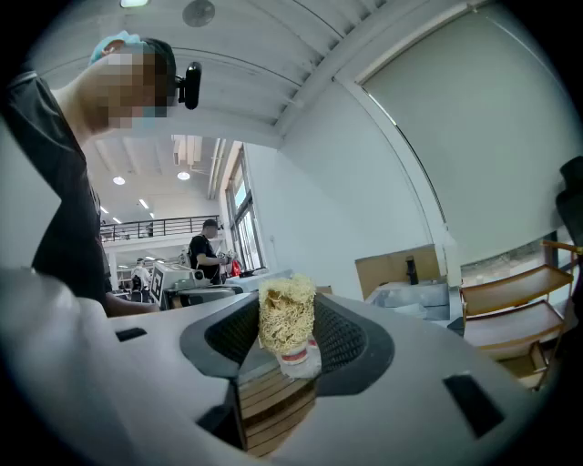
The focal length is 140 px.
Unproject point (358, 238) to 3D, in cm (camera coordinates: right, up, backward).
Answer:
(57.2, -7.7, -108.5)

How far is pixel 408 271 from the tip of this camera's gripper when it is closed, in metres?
0.865

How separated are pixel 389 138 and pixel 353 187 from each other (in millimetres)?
475

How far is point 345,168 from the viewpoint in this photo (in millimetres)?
1127

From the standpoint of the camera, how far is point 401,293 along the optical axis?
655 millimetres

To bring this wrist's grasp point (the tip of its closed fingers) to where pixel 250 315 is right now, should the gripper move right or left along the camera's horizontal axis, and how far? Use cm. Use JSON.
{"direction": "left", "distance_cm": 2.3}

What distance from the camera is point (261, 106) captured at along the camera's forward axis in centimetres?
147.0

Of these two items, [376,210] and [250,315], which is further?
[376,210]

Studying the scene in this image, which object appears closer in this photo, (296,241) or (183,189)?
(296,241)

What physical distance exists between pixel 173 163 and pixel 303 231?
6.999 meters

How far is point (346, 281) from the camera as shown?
47.09 inches

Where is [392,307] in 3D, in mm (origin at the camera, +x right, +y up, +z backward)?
(657, -507, -697)

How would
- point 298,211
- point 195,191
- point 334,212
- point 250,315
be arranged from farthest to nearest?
point 195,191 > point 298,211 > point 334,212 > point 250,315

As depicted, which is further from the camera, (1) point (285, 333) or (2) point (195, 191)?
(2) point (195, 191)

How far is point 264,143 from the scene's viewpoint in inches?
70.12

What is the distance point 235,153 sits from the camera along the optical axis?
15.312 feet

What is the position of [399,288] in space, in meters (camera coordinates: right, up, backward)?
(0.673, -0.367, -0.680)

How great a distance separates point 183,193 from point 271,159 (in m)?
6.772

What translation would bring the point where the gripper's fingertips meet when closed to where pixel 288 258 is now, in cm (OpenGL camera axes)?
(-2.5, -38.6, -186.3)

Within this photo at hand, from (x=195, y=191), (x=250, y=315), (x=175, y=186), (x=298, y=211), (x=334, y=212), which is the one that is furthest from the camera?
(x=195, y=191)

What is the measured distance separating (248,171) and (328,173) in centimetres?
244.4

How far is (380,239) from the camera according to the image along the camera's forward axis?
934 millimetres

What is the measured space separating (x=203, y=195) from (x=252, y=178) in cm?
580.5

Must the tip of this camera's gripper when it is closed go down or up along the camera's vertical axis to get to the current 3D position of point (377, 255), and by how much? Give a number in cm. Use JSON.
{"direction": "down", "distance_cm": 15.3}

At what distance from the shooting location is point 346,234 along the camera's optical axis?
1.177 m

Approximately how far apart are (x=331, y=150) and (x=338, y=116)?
362 millimetres

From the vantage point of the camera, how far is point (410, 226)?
0.754 m
